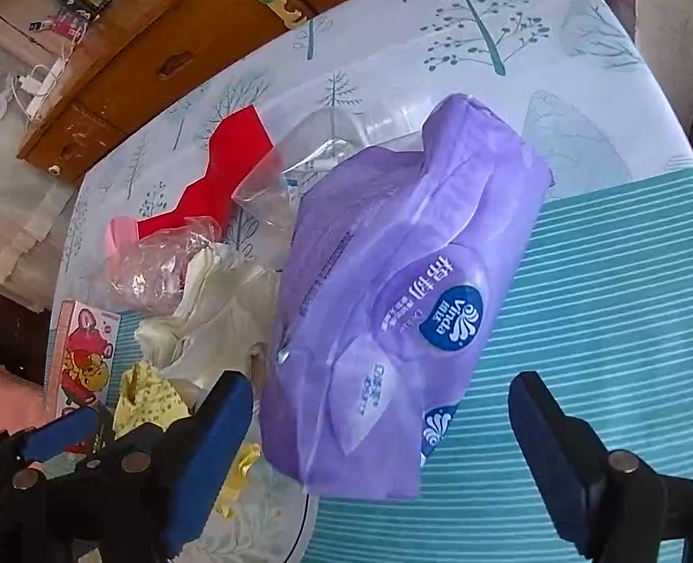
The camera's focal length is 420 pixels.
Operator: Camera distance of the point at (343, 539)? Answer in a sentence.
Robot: The distance from the camera to the point at (343, 539) comes out to 177 mm.
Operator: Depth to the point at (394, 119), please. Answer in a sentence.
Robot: Measured from the camera, the point at (394, 119) is 235 mm away.
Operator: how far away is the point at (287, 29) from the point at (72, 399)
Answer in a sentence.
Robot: A straight line from the point at (72, 399) to the point at (287, 29) would be 500 mm long.
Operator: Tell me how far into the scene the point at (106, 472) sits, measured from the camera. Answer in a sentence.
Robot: Along the camera's viewing axis, the point at (106, 472) is 72 mm out.
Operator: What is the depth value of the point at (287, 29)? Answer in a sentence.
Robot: The estimated depth of the point at (287, 29) from the camera is 490 mm.
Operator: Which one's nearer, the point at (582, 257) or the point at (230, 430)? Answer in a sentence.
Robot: Of the two, the point at (582, 257) and the point at (230, 430), the one nearest the camera is the point at (230, 430).
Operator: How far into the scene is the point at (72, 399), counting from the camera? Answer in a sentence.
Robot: Seen from the camera, the point at (72, 399) lies at a depth of 302 mm.
